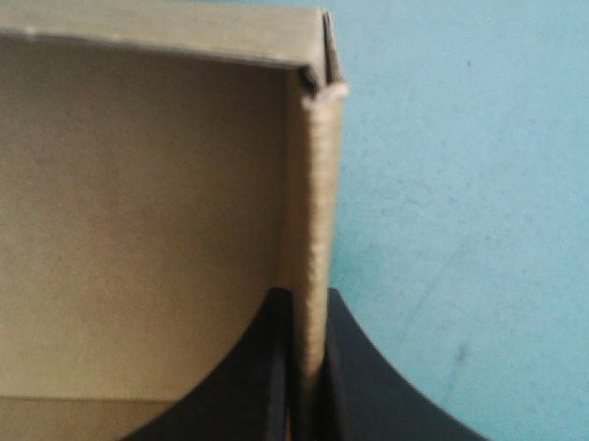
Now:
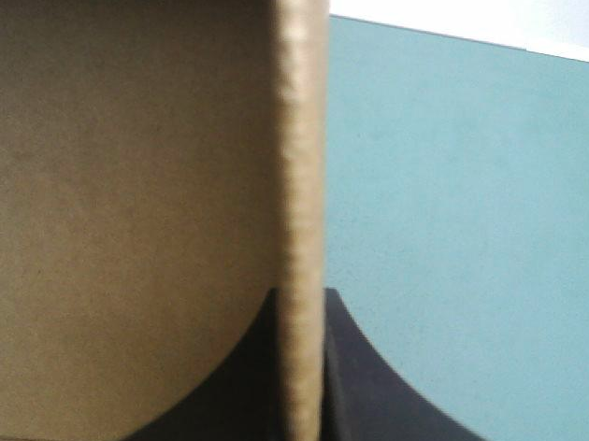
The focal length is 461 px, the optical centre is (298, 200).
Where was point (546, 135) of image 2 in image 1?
out of view
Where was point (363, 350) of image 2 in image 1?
on the gripper
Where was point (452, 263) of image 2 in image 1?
out of view
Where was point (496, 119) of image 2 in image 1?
out of view
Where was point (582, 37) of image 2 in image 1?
out of view
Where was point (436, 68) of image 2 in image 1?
out of view
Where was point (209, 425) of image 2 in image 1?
on the gripper
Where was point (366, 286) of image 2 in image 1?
[543, 246]
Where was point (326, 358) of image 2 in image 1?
on the gripper
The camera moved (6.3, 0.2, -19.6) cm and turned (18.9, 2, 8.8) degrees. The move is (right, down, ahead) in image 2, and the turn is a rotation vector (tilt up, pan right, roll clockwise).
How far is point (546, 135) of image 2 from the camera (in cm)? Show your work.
In image 1: out of view, so can't triangulate
Depth ~ 47.9 cm
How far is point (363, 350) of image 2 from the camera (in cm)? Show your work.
In image 1: it moves with the camera, so can't triangulate
Depth ~ 8.8 cm
